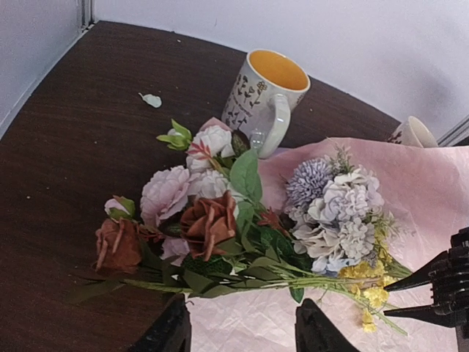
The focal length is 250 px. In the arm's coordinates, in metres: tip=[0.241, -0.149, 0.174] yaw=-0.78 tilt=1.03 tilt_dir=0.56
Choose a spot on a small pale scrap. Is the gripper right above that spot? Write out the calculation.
Small pale scrap: at (154, 100)
Where the gripper would land: (185, 314)
Gap right in the image ≈ -0.083 m
Gap up in the image ≈ 0.273 m
Image right, in the arm's axes = (cos(yaw), sin(yaw)) = (cos(-0.78), sin(-0.78)) = (0.711, -0.703)
Image up, in the arm's axes = (-sin(yaw), cos(yaw)) = (0.703, 0.711)
Move = gap right * image right + gap up * image up = -0.083 * (0.711, -0.703) + 0.273 * (0.703, 0.711) = (0.133, 0.252) m
Goal = tip + move = (0.241, -0.149) + (0.133, 0.252) = (0.374, 0.103) m
Length of the move = sqrt(0.133^2 + 0.252^2) = 0.285 m
Lined up (within 0.02 m)? 0.285 >= 0.02, so no
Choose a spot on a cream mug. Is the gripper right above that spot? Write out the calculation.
Cream mug: at (271, 84)
Where the gripper would land: (185, 314)
Gap right in the image ≈ 0.048 m
Gap up in the image ≈ 0.226 m
Image right, in the arm's axes = (cos(yaw), sin(yaw)) = (cos(-0.78), sin(-0.78)) = (0.711, -0.703)
Image up, in the arm's axes = (-sin(yaw), cos(yaw)) = (0.703, 0.711)
Move = gap right * image right + gap up * image up = 0.048 * (0.711, -0.703) + 0.226 * (0.703, 0.711) = (0.193, 0.127) m
Goal = tip + move = (0.241, -0.149) + (0.193, 0.127) = (0.434, -0.022) m
Length of the move = sqrt(0.193^2 + 0.127^2) = 0.231 m
Lined up (within 0.02 m)? 0.231 >= 0.02, so no
